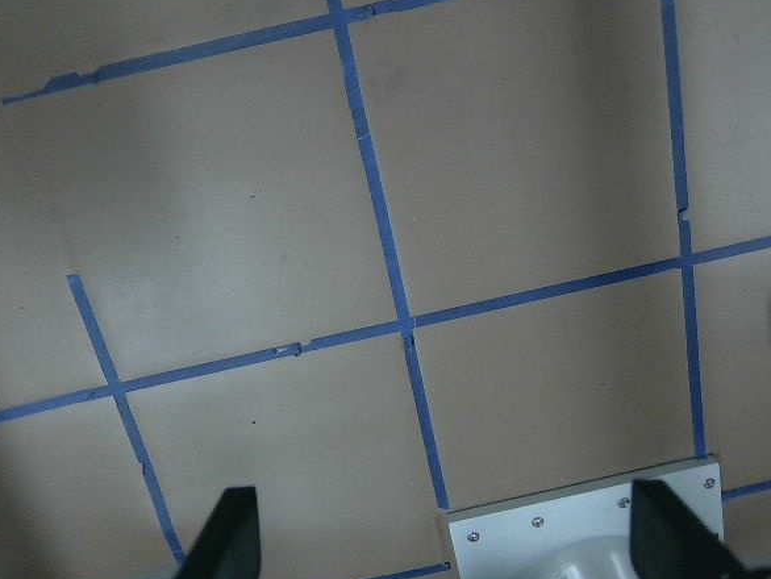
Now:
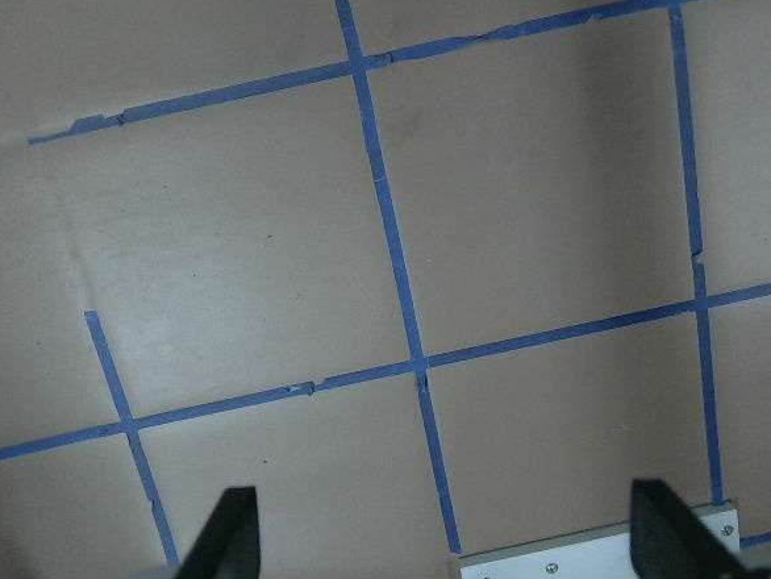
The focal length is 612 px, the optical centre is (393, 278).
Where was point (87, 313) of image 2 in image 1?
[70, 277]
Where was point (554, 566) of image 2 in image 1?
[540, 520]
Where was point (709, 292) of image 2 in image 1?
[695, 249]
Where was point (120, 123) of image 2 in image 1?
[95, 81]
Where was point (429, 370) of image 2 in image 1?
[416, 330]
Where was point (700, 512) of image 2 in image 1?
[683, 466]
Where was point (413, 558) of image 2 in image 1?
[402, 514]
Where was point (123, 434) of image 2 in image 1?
[110, 398]
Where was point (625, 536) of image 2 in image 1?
[610, 490]
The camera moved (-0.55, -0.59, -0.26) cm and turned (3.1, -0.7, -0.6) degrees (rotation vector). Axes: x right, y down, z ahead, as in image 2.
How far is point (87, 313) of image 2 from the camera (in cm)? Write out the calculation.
Same point in image 1: (70, 277)
Lens distortion: small
With the camera's turn undone = (70, 277) rotated by (-3.1, 0.7, 0.6) degrees = (79, 307)
Disparity in x = 79 - 87 = -8 px, too small to triangulate
Estimated depth ~ 48.2 cm
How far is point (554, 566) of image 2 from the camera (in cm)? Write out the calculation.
Same point in image 1: (540, 520)
Lens distortion: small
With the camera's turn undone = (540, 520) rotated by (-3.1, 0.7, 0.6) degrees = (549, 562)
Disparity in x = 549 - 554 = -5 px, too small to triangulate
Estimated depth ~ 54.8 cm
